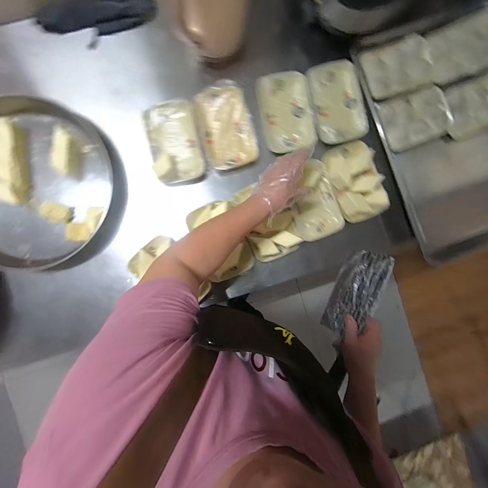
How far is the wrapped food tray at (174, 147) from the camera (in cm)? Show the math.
Endpoints: (165, 101), (184, 184)
Real size ≈ 20.4 cm
Apparent size = √((184 - 165)² + (184 - 101)²) = 85 px
Focal length ≈ 230 px
Depth = focal length · real size / apparent size = 230 · 20.4 / 85 = 55.2 cm
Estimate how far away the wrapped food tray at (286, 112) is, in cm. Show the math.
Endpoints: (278, 72), (292, 152)
Real size ≈ 20.4 cm
Apparent size = √((292 - 278)² + (152 - 72)²) = 81 px
Depth = focal length · real size / apparent size = 230 · 20.4 / 81 = 57.9 cm
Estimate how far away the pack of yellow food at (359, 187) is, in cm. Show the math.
Endpoints: (343, 144), (371, 218)
Real size ≈ 19.9 cm
Apparent size = √((371 - 343)² + (218 - 144)²) = 79 px
Depth = focal length · real size / apparent size = 230 · 19.9 / 79 = 57.9 cm
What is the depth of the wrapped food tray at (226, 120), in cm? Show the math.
Endpoints: (214, 83), (238, 168)
Real size ≈ 21.6 cm
Apparent size = √((238 - 214)² + (168 - 83)²) = 88 px
Depth = focal length · real size / apparent size = 230 · 21.6 / 88 = 56.5 cm
